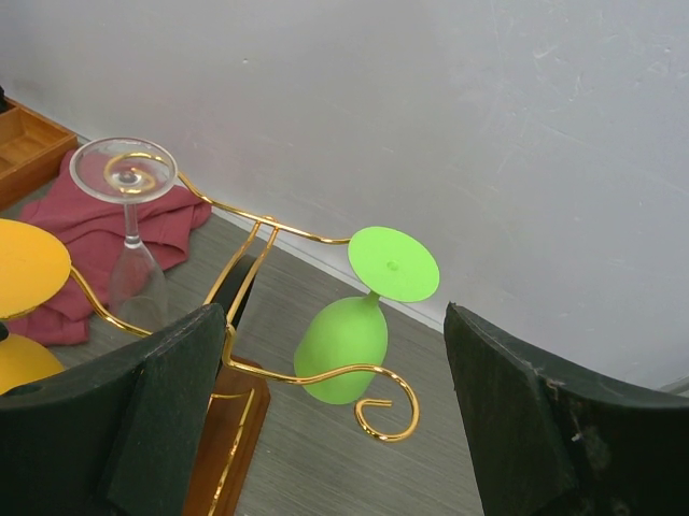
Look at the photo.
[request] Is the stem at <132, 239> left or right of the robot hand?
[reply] Left for the stem at <132, 239>.
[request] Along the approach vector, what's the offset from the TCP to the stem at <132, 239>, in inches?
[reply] Something like 6.3 inches.
